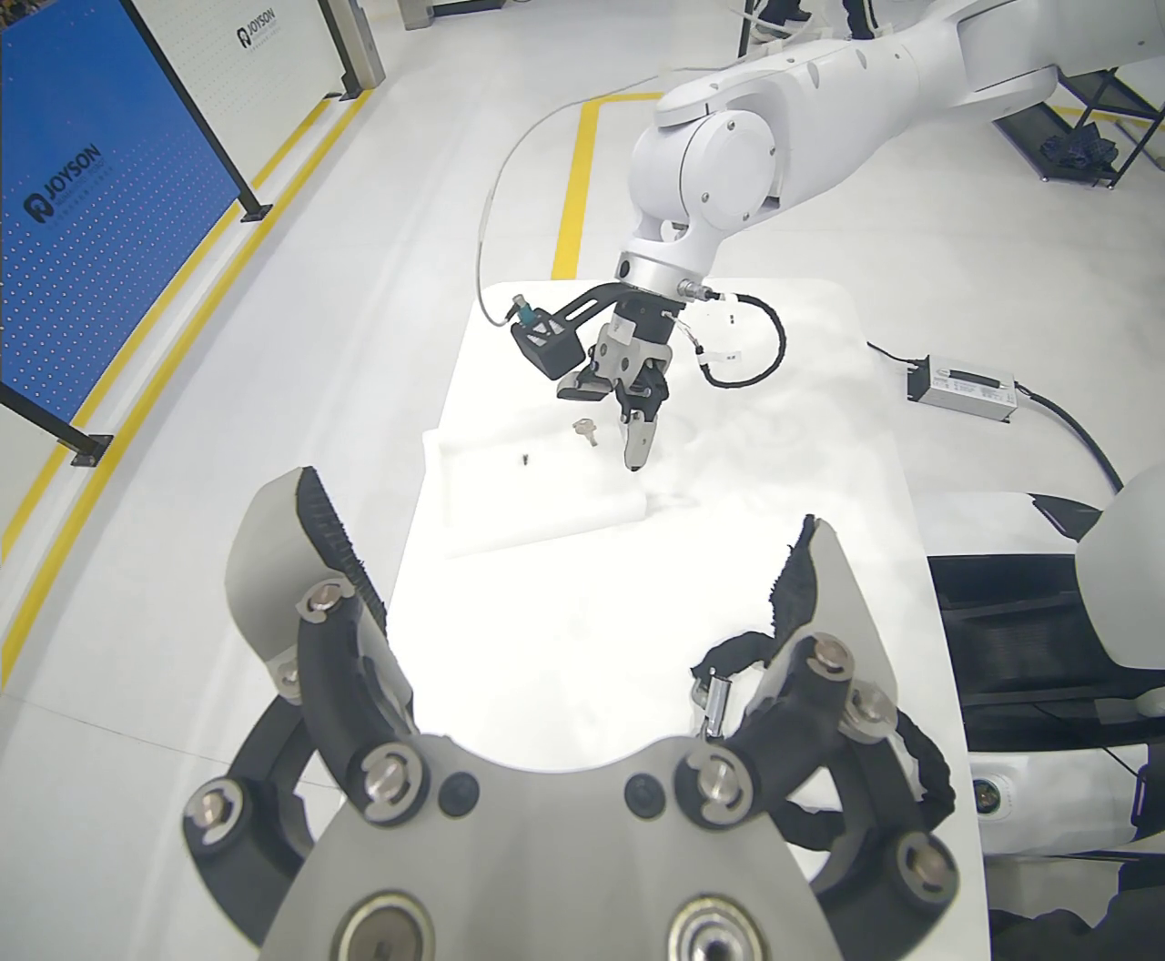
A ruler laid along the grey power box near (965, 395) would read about 0.297 m.
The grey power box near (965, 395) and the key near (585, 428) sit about 1.304 m from each other.
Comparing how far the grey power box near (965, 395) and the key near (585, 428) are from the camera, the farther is the grey power box.
